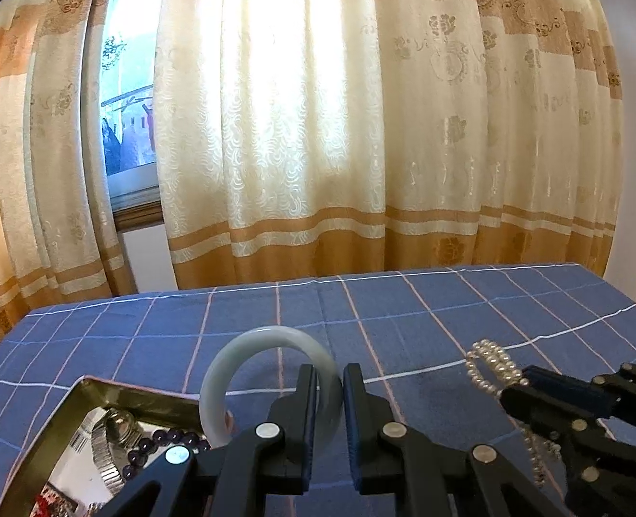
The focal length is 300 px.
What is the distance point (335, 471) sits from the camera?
0.15 metres

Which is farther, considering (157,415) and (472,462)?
(157,415)

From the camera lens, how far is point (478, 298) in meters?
0.35

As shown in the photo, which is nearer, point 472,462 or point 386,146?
point 472,462

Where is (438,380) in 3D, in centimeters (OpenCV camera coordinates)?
(10.6, 10.5, 22.6)

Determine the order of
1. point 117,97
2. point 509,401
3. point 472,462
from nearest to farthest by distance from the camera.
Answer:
point 472,462 → point 509,401 → point 117,97

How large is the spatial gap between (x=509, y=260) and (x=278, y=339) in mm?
1070

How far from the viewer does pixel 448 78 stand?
63.3cm

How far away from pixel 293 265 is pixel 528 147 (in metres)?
0.87

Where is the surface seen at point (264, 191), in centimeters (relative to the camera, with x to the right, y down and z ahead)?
(-12.4, -15.9, 67.2)

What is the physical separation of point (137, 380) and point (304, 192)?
1.766 feet

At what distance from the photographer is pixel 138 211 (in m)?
0.71

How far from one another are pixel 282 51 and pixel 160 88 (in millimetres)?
286

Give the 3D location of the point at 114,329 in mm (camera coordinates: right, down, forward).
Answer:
(-266, 82, 309)

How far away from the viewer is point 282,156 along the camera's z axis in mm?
643

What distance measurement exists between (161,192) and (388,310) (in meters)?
0.58

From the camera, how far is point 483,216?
2.728 feet

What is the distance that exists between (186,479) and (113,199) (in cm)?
93.0

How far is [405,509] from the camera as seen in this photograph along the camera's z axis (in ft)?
0.14

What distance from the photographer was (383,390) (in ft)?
0.73

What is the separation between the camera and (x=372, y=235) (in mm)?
744

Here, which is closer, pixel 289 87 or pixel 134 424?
pixel 134 424

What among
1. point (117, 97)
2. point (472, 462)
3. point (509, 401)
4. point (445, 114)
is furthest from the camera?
point (117, 97)
